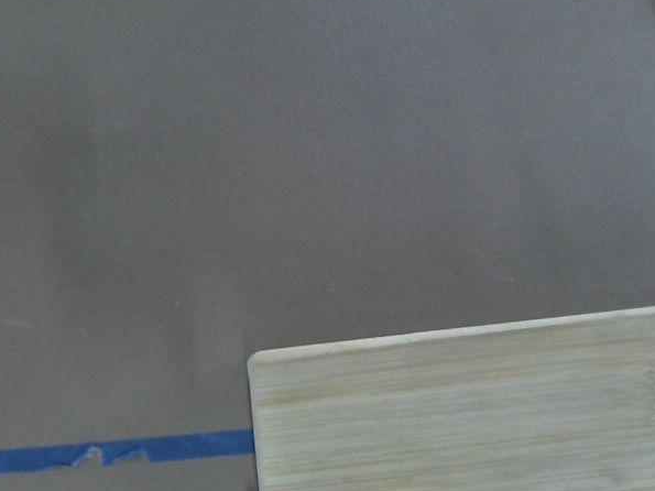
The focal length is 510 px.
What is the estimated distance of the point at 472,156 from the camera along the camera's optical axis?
0.22 m

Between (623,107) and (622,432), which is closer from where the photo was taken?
(622,432)

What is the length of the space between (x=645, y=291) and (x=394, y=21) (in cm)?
16.0

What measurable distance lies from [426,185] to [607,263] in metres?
0.08

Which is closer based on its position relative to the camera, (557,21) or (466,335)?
(466,335)

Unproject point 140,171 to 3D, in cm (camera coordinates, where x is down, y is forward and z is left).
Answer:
(-3.3, 22.9, 8.4)

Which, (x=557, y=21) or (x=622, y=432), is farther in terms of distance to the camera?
(x=557, y=21)

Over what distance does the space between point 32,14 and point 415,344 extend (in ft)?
0.76

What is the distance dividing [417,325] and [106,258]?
0.459 feet

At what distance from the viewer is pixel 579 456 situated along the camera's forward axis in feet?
0.63

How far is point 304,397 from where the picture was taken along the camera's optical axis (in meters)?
0.20

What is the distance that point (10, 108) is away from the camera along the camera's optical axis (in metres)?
0.23

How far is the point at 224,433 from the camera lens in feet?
0.71

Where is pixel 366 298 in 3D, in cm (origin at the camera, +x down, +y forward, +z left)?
(2.3, 21.9, -1.7)

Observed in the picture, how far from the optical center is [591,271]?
8.49 inches

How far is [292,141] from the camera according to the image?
0.746 feet

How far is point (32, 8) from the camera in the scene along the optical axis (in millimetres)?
239

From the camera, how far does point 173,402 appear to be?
0.22 m

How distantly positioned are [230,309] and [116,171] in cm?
8.2

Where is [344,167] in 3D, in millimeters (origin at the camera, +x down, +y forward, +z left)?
(-34, 225, -7)

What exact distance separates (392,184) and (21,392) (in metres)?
0.19
